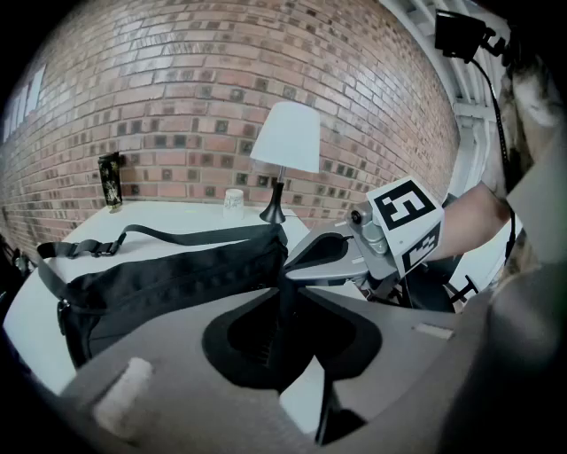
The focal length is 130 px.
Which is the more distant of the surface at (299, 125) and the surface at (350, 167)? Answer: the surface at (350, 167)
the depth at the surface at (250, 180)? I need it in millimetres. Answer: 502 mm
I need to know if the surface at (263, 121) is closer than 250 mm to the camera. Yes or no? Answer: no
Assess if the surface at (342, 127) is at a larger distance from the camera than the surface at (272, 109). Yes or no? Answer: yes
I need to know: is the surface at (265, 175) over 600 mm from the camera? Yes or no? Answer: no
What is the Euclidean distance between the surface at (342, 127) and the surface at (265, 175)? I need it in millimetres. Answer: 411 mm
